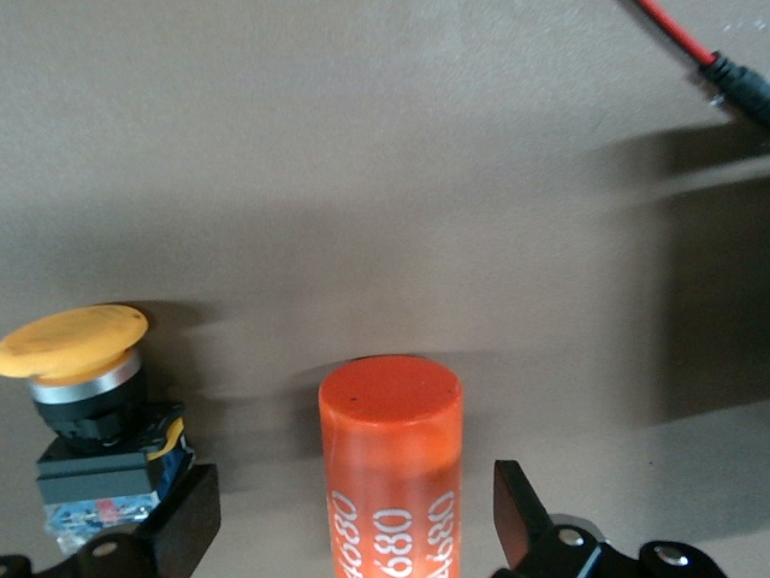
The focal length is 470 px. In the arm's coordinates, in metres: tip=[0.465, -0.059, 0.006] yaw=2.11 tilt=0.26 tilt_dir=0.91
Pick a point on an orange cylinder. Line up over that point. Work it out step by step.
Orange cylinder: pixel (391, 465)
Going straight down, the gripper lands at: (359, 470)
Gap right in the image ≈ 0.009 m
Gap up in the image ≈ 0.021 m
Image right, in the arm's axes = (cos(yaw), sin(yaw)) = (cos(2.11), sin(2.11)) = (-0.513, 0.858)
Image up, in the arm's axes = (-sin(yaw), cos(yaw)) = (-0.858, -0.513)
Move = gap right × image right + gap up × image up = 0.009 × (-0.513, 0.858) + 0.021 × (-0.858, -0.513) = (-0.023, -0.003) m
Goal = tip + move = (0.465, -0.059) + (-0.023, -0.003) = (0.442, -0.062) m
Distance to move = √((-0.023)² + (-0.003)²) = 0.023 m
Lined up before moving (within 0.02 m)? 0.023 ≥ 0.02, so no
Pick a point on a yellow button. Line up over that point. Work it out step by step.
Yellow button: pixel (86, 411)
Going straight down, the gripper lands at: (359, 470)
Gap right in the image ≈ -0.079 m
Gap up in the image ≈ 0.038 m
Image right, in the arm's axes = (cos(yaw), sin(yaw)) = (cos(2.11), sin(2.11)) = (-0.513, 0.858)
Image up, in the arm's axes = (-sin(yaw), cos(yaw)) = (-0.858, -0.513)
Move = gap right × image right + gap up × image up = -0.079 × (-0.513, 0.858) + 0.038 × (-0.858, -0.513) = (0.008, -0.087) m
Goal = tip + move = (0.465, -0.059) + (0.008, -0.087) = (0.473, -0.146) m
Distance to move = √(0.008² + (-0.087)²) = 0.087 m
Lined up before moving (within 0.02 m)? 0.087 ≥ 0.02, so no
